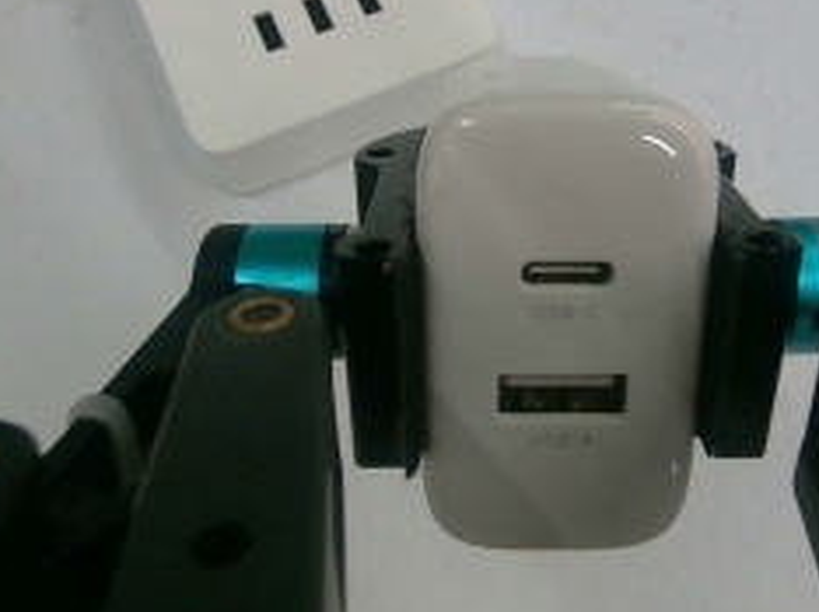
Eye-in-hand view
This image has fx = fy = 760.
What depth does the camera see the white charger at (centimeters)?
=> 9.0 cm
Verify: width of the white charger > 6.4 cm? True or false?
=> false
